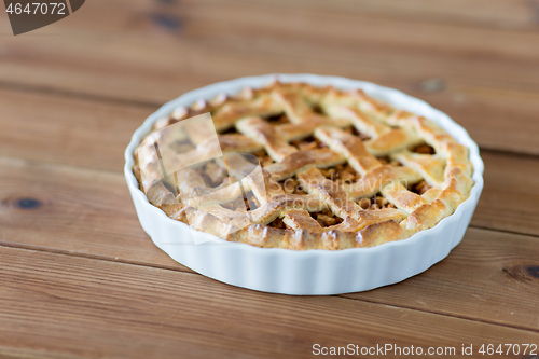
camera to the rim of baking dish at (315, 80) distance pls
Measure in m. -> 0.745 metres
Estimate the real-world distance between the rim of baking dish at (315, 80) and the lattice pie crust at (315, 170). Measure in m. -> 0.138 metres
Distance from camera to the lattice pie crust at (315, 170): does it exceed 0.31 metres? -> yes
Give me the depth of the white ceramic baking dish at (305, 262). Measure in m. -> 0.557 metres
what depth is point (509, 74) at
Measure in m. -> 0.888 metres
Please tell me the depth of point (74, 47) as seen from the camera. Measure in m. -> 0.912 metres
